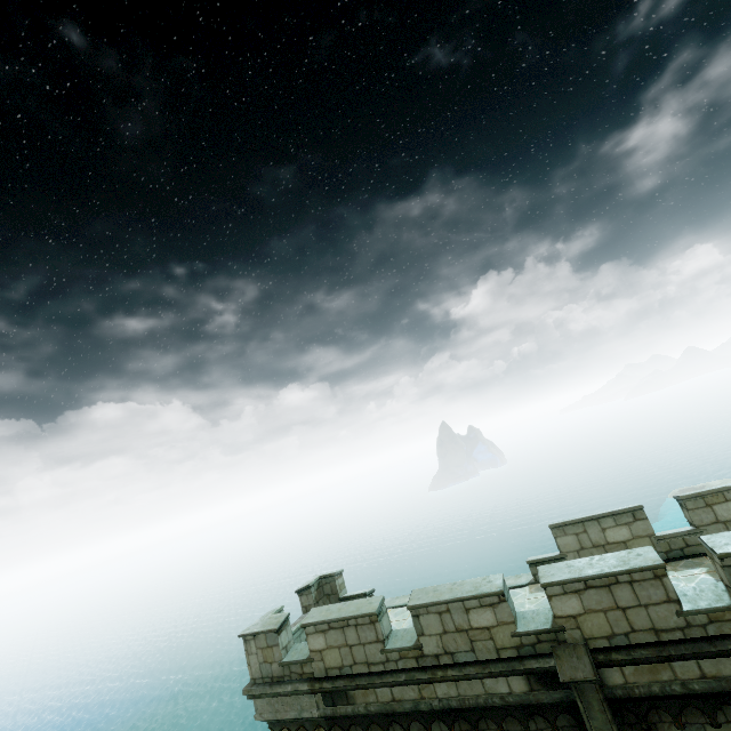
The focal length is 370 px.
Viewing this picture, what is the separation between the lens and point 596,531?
32.7 feet

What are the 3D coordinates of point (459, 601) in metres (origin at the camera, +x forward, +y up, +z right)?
(7.95, -5.13, 2.05)

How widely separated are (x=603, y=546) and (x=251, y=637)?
32.4 ft

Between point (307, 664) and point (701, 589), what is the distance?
877 cm

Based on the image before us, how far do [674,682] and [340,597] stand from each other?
914 centimetres

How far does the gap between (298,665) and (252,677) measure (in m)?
1.58

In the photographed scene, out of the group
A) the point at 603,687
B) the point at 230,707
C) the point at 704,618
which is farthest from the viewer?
the point at 230,707

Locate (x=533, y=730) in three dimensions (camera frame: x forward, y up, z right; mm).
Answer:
(7379, -7367, 3401)

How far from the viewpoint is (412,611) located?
836cm

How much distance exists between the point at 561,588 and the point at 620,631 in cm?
110

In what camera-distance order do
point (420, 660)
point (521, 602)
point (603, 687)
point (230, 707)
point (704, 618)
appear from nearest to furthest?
point (704, 618) < point (603, 687) < point (420, 660) < point (521, 602) < point (230, 707)

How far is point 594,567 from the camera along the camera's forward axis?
7258 millimetres

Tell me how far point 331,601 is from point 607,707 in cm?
845

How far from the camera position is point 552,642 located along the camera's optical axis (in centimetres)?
723

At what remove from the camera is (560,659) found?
6.96m

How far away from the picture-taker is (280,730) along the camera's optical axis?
949cm

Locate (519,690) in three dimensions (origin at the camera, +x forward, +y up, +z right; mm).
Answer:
(7352, -6536, 3090)

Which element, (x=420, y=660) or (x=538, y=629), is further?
(x=420, y=660)

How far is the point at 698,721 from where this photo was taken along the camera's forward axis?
6.44 meters

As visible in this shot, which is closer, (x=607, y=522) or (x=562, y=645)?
(x=562, y=645)

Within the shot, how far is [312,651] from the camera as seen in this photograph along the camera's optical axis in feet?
30.2

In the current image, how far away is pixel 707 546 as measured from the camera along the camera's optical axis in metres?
6.66

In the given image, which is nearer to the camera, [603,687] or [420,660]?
[603,687]
